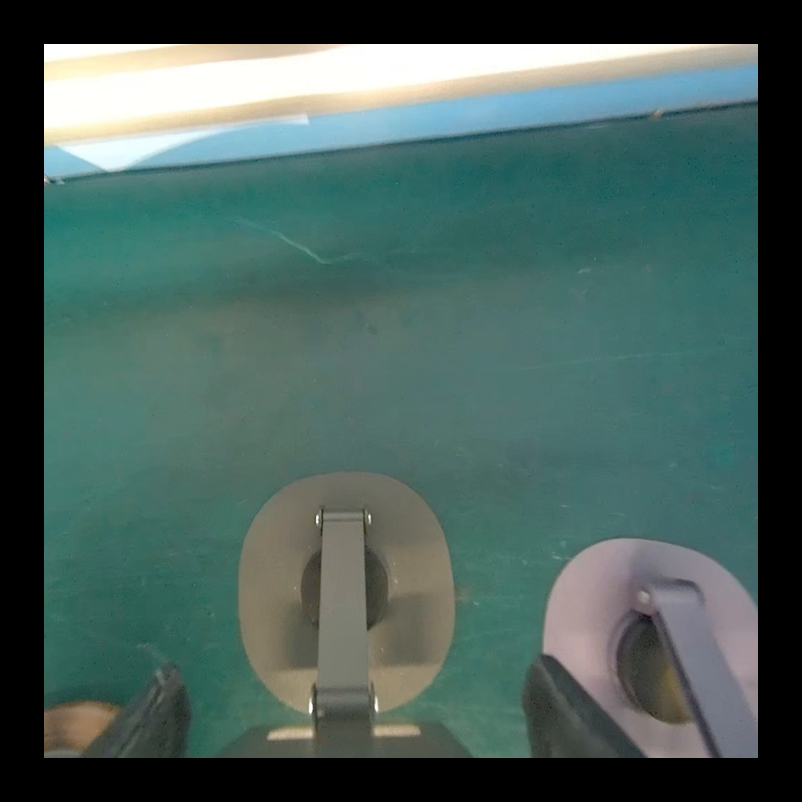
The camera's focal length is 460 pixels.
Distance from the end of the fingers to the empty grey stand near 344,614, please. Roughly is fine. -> 54 millimeters.
